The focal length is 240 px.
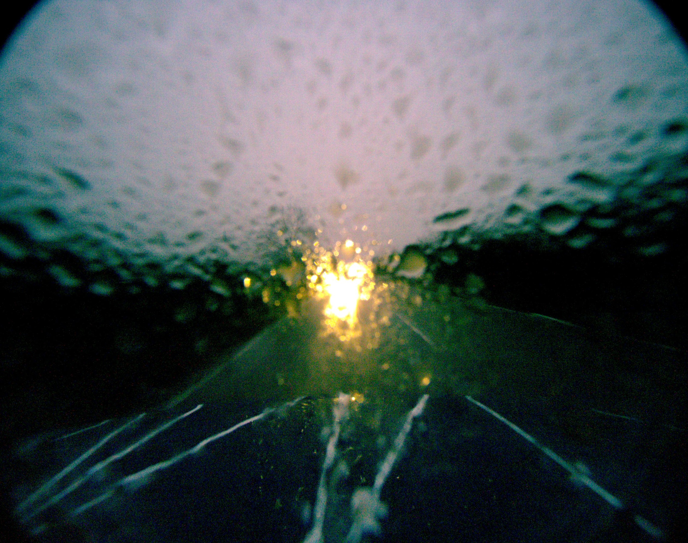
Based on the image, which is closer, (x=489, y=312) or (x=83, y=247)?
(x=83, y=247)

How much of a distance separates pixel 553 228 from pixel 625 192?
309cm

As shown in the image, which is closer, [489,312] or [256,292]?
[489,312]

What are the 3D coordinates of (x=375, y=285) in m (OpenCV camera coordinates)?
(3.26, 1.23, 26.42)

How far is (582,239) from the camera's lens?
1059cm

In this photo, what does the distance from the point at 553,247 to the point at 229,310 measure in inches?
649

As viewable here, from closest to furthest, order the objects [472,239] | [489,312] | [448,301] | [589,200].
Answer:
[489,312] → [448,301] → [589,200] → [472,239]

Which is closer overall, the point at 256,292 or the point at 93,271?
the point at 93,271

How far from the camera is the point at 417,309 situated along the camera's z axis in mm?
10029

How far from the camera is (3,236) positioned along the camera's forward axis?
4.62 metres

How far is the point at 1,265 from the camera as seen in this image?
4.60 meters

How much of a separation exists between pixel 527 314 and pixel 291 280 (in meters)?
20.3

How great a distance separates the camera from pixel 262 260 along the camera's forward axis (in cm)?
3562

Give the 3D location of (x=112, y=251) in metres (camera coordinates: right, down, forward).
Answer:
(-6.60, -0.65, 6.85)

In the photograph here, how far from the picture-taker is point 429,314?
9.02m

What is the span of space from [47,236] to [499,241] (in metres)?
24.0

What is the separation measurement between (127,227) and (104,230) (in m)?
0.59

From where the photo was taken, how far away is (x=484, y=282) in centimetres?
1674

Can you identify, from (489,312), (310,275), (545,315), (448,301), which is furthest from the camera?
(310,275)

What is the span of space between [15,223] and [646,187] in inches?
721

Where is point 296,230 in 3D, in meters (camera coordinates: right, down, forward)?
(-7.43, -6.70, 36.95)

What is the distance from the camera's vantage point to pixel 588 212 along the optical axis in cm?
1083

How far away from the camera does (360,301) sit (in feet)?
43.4
